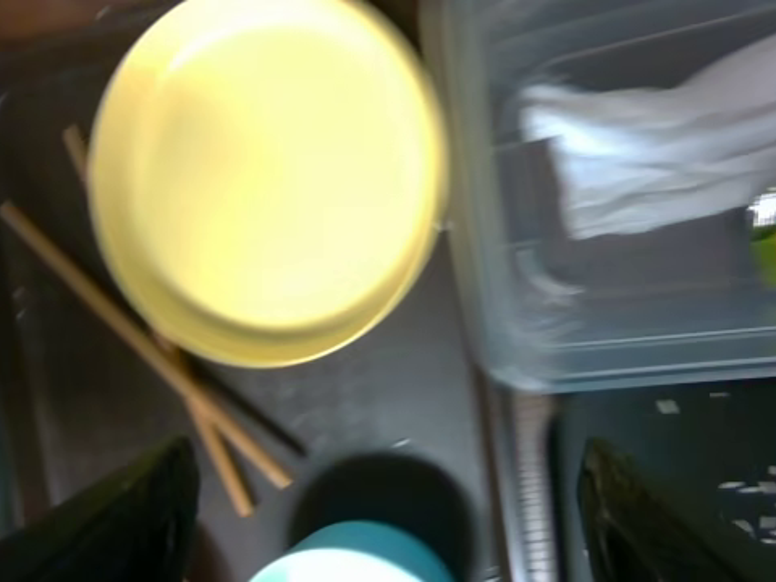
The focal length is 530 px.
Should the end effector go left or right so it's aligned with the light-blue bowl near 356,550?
left
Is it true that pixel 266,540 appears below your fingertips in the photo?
yes
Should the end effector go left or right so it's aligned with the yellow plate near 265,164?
left
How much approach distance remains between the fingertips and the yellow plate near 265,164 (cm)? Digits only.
20.1
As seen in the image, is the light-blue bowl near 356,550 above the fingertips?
no
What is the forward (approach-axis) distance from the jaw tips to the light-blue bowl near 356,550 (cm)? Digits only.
9.3
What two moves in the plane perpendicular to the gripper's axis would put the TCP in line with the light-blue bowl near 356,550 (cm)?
left by 1.2 / down by 13.4
